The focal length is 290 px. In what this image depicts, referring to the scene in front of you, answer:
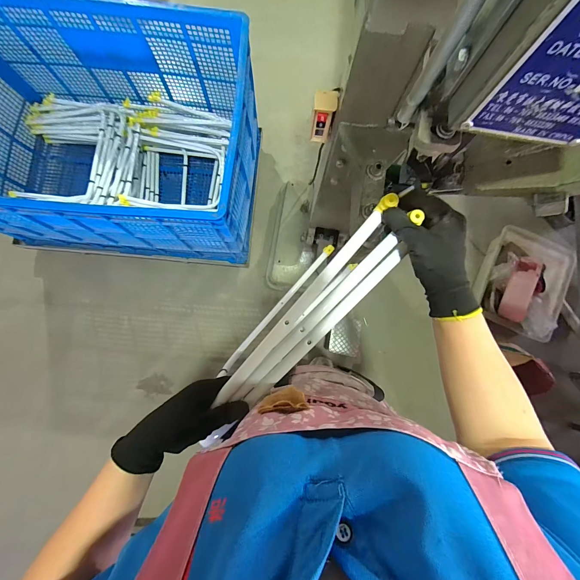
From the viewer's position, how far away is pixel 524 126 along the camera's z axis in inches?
6.36

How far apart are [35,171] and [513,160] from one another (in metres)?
1.755

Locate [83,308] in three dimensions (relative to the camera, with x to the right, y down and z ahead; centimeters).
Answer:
(-102.5, 9.1, 142.7)

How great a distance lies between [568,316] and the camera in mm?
1493

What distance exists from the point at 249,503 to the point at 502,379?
0.965ft

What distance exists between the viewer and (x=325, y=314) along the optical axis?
372 millimetres

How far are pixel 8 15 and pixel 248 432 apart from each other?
150.3 centimetres

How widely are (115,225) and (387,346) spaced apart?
1.291m

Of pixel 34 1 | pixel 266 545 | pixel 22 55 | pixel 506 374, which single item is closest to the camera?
pixel 266 545

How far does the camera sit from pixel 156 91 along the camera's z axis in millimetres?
1184

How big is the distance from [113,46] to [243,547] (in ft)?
4.851

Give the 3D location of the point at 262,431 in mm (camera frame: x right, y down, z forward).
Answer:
(-23, 115, 233)

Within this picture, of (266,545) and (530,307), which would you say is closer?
(266,545)

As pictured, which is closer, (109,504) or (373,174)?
(109,504)

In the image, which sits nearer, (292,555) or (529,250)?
(292,555)

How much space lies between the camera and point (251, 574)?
151mm

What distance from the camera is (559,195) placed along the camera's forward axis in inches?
8.25

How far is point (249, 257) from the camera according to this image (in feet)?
4.623

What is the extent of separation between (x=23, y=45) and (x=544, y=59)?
1625 millimetres

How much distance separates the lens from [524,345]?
168.3 cm

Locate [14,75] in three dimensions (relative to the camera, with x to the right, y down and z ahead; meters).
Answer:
(-1.092, -0.850, 1.136)

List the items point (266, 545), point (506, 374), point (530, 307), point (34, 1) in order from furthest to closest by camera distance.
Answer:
point (530, 307)
point (34, 1)
point (506, 374)
point (266, 545)

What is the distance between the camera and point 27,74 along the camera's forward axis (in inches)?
44.75
